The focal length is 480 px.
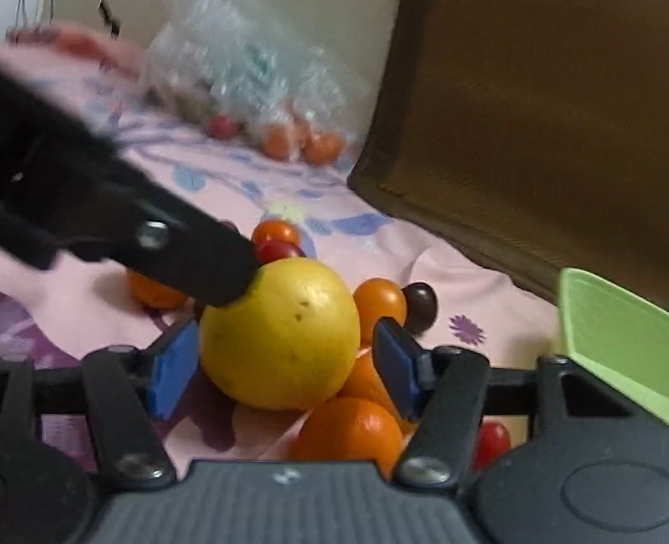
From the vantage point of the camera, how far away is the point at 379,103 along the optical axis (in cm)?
46.6

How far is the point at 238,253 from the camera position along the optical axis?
0.402 feet

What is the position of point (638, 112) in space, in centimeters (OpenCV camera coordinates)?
(27.3, -12.8, 34.6)

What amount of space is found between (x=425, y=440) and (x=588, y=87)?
40.4 centimetres

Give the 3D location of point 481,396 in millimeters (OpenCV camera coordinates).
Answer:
(26, 23, 81)

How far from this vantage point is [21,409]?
2.53 inches

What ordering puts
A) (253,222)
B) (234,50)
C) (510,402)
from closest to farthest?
(510,402) → (253,222) → (234,50)

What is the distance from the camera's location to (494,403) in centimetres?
9.1

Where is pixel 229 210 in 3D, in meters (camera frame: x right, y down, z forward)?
(-0.072, -0.042, 0.325)

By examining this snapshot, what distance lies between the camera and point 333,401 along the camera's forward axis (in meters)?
0.17

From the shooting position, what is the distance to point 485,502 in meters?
0.05

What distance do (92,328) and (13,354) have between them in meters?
0.04

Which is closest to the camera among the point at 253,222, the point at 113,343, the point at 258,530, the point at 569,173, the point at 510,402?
the point at 258,530

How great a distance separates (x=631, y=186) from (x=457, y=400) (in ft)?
1.29

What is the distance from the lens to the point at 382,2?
1.406ft

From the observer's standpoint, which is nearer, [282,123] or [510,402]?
[510,402]

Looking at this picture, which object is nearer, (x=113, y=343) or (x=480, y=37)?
(x=113, y=343)

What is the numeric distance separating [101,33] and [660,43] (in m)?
0.68

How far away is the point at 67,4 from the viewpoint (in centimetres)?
61.7

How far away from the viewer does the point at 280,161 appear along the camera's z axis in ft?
1.46

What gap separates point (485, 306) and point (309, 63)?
0.31 m

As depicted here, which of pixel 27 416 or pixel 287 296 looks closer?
pixel 27 416
